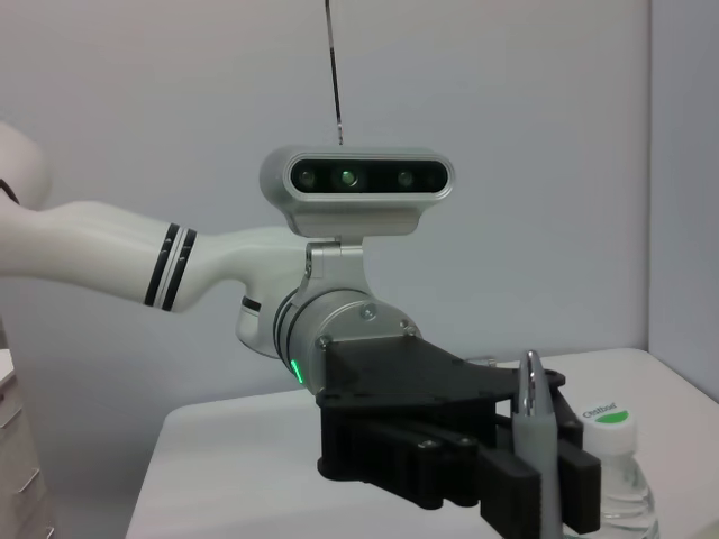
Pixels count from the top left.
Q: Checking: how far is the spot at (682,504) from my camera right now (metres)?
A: 0.573
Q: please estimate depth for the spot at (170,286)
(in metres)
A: 0.478
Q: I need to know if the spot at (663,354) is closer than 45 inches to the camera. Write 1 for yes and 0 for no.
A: 1
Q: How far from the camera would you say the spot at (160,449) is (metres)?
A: 0.729
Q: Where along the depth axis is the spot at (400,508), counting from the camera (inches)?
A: 23.5
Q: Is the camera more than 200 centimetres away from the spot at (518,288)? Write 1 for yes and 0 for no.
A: 0
